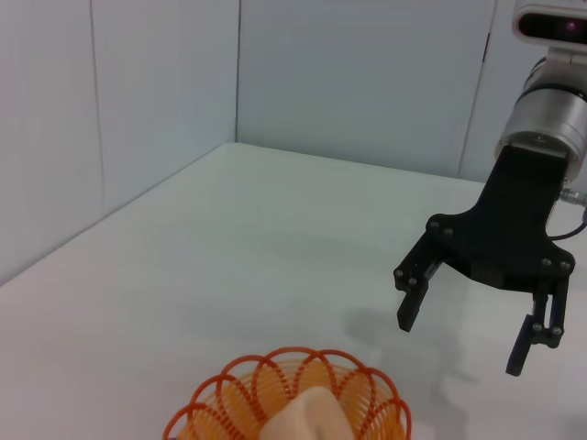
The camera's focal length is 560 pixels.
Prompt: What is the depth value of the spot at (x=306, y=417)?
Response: about 30.3 cm

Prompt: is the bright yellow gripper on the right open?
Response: the gripper on the right is open, but it's black rather than yellow.

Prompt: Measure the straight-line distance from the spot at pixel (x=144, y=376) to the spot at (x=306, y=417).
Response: about 17.0 cm

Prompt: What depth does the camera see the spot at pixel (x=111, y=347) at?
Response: about 45.0 cm

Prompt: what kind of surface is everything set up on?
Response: it's a plain, smooth white surface with pale panels around it.

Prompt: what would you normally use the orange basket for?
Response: holding food or small items

